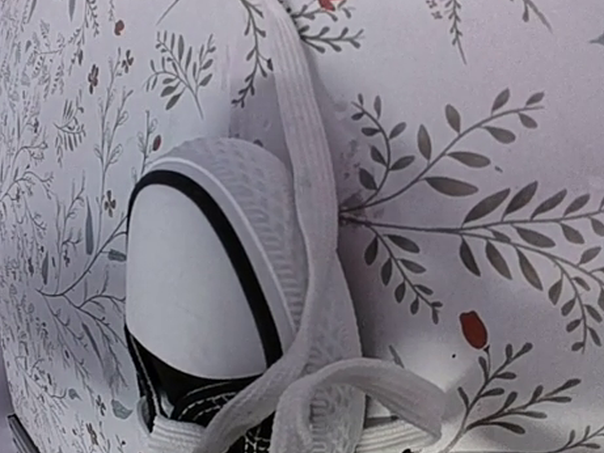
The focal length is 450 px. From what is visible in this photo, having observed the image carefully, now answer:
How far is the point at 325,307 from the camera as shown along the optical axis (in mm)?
100

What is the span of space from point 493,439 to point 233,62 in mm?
144

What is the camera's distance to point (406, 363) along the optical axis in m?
0.113

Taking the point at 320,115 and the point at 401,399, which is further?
the point at 320,115

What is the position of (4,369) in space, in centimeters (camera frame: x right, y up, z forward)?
(-47.4, -22.4, 57.6)

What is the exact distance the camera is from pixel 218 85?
0.158 meters

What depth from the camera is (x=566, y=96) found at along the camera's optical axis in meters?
0.083

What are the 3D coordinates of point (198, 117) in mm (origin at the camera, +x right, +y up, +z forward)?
(-40, 43, 167)

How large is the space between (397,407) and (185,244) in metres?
0.065

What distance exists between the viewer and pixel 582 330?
8.3cm

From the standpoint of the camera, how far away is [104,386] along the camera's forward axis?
9.89 inches

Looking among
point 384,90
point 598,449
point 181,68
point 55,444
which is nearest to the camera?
point 598,449

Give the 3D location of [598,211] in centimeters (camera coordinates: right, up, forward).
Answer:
(6.2, 0.4, 8.0)

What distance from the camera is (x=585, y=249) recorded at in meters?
0.083

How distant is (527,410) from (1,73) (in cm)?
57.8

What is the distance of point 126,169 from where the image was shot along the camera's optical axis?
0.683ft

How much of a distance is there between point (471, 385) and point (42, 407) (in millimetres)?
447

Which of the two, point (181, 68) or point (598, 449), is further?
point (181, 68)

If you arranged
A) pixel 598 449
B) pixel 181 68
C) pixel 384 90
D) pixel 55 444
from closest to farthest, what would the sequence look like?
pixel 598 449
pixel 384 90
pixel 181 68
pixel 55 444

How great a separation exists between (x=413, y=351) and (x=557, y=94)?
73 mm

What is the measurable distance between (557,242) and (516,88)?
0.116 feet

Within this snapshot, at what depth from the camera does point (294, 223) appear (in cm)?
10.3

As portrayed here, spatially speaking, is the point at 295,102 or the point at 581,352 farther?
the point at 295,102
